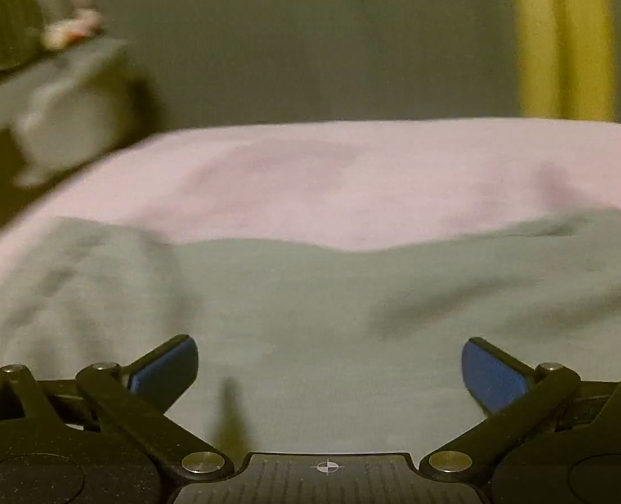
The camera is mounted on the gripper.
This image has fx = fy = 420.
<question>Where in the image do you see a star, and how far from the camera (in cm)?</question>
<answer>I don't see the star anywhere in the frame.</answer>
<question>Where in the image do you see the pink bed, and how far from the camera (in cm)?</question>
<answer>(381, 172), 30.9 centimeters</answer>
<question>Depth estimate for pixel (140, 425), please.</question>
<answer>About 7.3 centimeters.</answer>
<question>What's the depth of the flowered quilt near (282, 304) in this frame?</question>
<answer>The camera can't see the flowered quilt from here.</answer>
